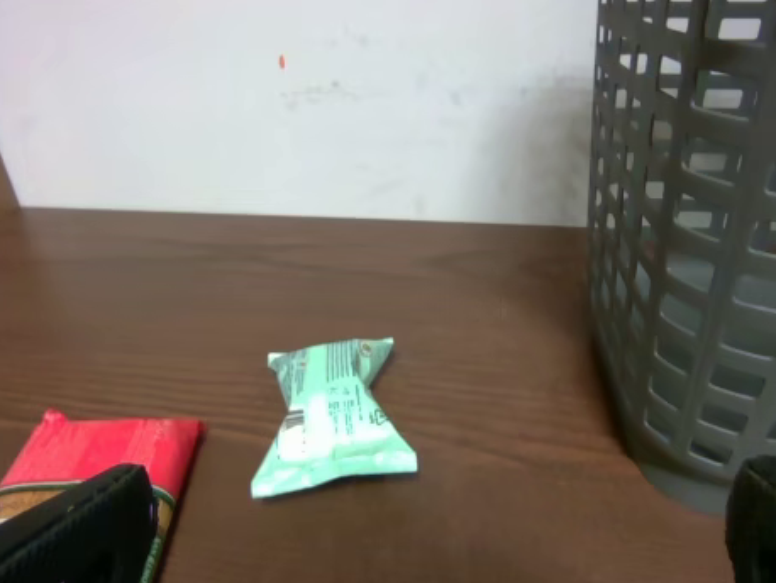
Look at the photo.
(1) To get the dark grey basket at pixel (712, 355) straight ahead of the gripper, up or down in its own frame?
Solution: down
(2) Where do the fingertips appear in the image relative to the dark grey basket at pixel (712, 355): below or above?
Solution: below
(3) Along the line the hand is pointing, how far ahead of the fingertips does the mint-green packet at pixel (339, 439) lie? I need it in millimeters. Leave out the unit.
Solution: 164
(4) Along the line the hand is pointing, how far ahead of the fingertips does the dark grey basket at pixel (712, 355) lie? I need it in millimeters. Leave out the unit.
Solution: 129
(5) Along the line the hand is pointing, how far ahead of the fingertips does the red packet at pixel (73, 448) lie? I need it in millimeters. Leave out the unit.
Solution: 162
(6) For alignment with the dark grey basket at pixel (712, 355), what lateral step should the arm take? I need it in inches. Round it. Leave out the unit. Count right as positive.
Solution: 5
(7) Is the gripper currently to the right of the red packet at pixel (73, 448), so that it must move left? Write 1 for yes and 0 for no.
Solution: 1
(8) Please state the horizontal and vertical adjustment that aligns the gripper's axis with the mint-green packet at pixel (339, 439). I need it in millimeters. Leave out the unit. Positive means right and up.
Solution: -39, -125
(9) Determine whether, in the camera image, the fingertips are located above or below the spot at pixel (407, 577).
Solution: above
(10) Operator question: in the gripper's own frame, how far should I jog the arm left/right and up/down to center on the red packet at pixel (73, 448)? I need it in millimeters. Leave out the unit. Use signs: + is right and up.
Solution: -185, -131
